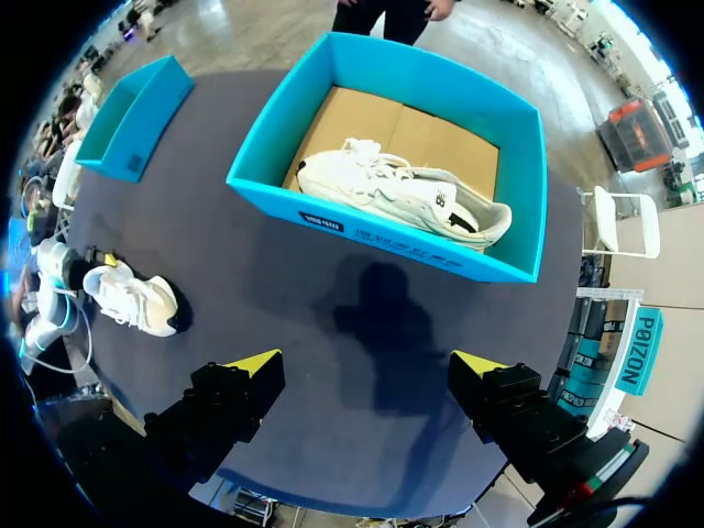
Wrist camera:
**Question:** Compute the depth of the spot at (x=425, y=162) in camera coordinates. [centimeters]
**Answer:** around 35.6 centimeters

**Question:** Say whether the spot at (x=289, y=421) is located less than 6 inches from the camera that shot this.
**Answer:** no

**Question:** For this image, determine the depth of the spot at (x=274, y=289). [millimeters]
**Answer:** around 337 millimeters

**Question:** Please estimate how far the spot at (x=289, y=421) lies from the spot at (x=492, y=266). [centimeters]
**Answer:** around 40.0 centimeters

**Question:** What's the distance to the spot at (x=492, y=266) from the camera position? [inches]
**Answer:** around 8.8 inches

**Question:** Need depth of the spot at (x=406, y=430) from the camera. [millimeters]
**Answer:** around 346 millimeters

